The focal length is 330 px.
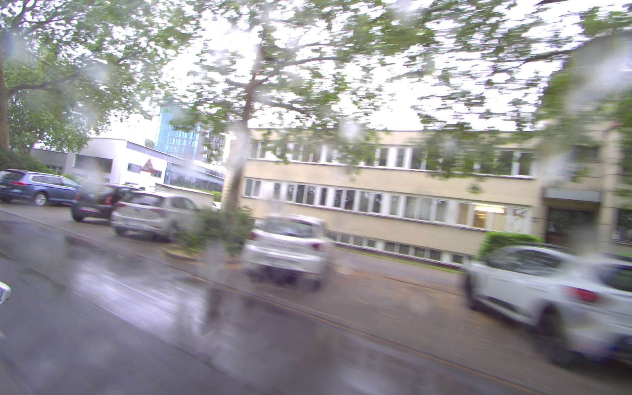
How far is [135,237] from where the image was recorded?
10.2 m

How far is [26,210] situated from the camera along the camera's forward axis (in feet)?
42.8

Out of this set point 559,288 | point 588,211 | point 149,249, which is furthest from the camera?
point 588,211

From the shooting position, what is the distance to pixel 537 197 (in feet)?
52.9

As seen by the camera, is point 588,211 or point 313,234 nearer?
point 313,234

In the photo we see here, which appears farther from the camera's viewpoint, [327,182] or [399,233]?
[327,182]

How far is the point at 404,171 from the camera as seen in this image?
1934 cm

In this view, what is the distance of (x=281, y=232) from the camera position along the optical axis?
6.78m

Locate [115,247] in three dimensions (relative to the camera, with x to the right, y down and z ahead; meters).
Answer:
(-5.09, 1.22, 8.29)

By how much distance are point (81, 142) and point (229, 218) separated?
51600 mm

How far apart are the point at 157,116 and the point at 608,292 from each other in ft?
49.5

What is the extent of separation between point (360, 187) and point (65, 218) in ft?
48.6

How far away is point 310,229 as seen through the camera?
266 inches

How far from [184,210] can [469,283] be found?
8.66 meters

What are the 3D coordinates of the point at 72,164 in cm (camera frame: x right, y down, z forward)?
(-4409, -567, 5959)

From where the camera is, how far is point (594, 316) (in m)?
4.09

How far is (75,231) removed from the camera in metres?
9.74

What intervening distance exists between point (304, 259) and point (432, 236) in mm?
13518

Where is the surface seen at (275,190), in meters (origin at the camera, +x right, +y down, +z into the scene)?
(-3.00, -0.49, 24.44)

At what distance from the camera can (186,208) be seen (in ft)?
36.1

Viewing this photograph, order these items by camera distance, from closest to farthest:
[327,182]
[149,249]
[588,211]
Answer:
[149,249] < [588,211] < [327,182]

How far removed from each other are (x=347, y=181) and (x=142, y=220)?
13.6 m

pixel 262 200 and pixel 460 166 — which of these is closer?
pixel 460 166
